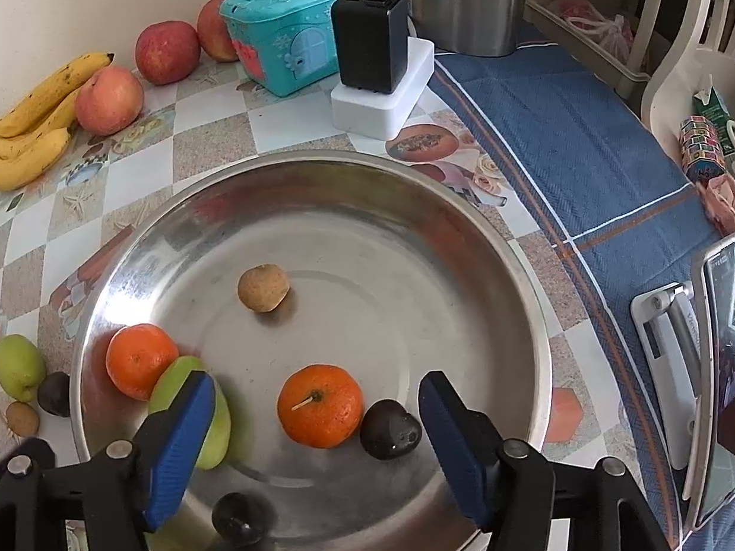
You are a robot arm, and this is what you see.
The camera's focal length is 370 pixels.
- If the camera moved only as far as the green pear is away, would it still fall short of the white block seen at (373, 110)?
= yes
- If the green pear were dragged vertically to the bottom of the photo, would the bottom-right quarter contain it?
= no
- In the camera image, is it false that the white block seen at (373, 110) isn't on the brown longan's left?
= no
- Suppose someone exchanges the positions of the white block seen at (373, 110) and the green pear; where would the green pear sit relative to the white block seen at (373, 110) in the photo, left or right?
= right
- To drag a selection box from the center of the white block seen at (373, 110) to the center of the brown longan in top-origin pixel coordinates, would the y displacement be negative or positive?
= positive
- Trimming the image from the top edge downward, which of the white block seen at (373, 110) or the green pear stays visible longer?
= the green pear
